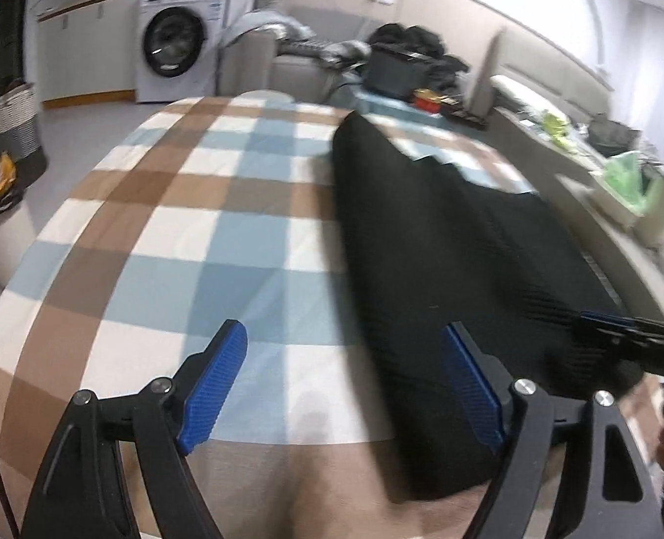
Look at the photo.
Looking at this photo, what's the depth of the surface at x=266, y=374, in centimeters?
The surface at x=266, y=374 sits about 18.2 cm away.

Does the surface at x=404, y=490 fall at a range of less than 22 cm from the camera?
yes

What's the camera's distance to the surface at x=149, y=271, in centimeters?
21.5 cm from the camera.

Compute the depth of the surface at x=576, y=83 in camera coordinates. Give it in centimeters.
Its depth is about 214.1 cm.

